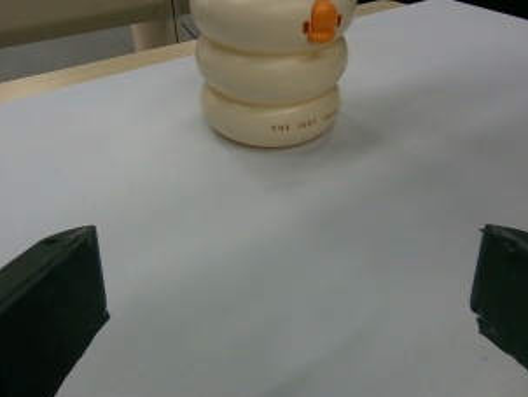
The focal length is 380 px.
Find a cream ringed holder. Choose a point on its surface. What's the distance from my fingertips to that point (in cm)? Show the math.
Where the fingertips would meet: pixel (289, 235), depth ≈ 11.4 cm
Cream ringed holder: pixel (273, 77), depth ≈ 22.6 cm
Forward = object depth - fingertip depth = 22.6 - 11.4 = 11.2 cm
Right of the fingertips ≈ 0.0 cm
Down from the fingertips ≈ -8.6 cm
Distance = √(forward² + right² + down²) = √(11.2² + 0.0² + (-8.6)²) = 14.1 cm
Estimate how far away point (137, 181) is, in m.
0.242
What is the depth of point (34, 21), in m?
1.313
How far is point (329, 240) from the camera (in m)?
0.208
